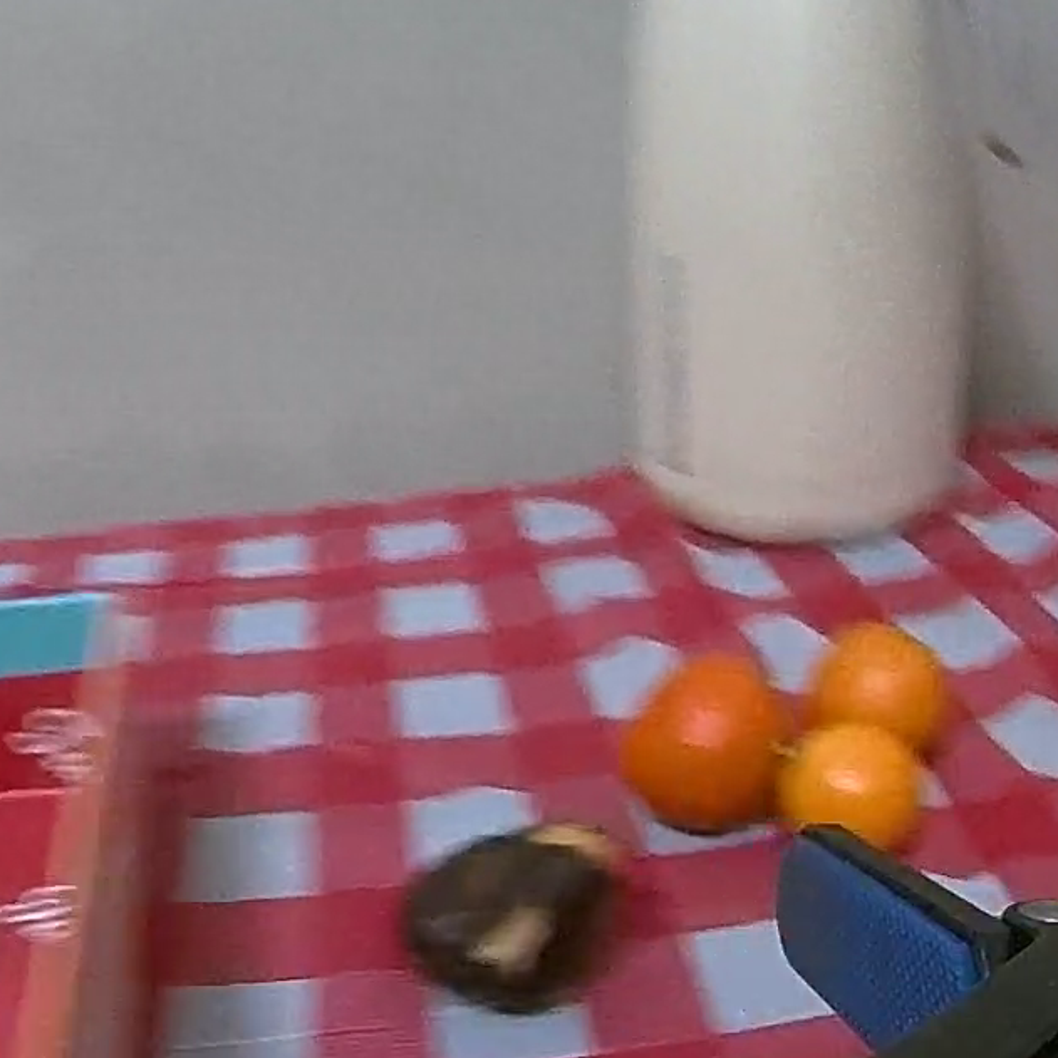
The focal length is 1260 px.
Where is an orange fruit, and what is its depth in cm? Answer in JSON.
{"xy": [698, 753], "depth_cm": 28.1}
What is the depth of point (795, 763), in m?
0.277
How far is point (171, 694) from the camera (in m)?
0.383
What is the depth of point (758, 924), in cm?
26.1
